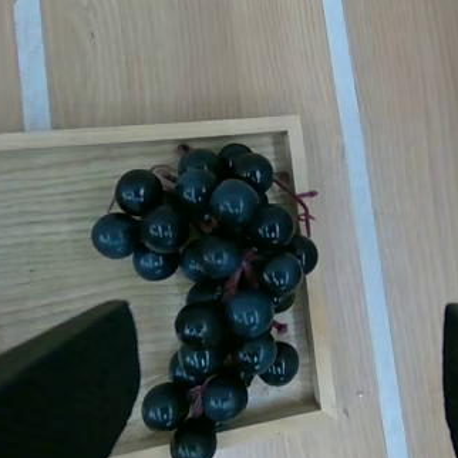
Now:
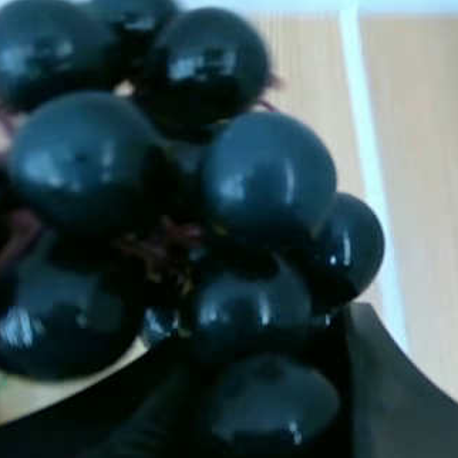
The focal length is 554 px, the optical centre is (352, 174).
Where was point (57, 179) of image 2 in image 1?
moved
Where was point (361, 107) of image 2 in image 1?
out of view
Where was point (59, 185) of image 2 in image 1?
moved
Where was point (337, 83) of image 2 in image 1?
out of view
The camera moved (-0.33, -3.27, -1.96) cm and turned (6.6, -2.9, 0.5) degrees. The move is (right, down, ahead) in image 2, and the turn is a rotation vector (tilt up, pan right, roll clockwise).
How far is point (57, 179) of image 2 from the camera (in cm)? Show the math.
In image 1: it moved, so can't triangulate
Depth by eye: about 8.2 cm
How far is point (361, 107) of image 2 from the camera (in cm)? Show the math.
In image 1: out of view, so can't triangulate
Depth by eye: about 36.2 cm
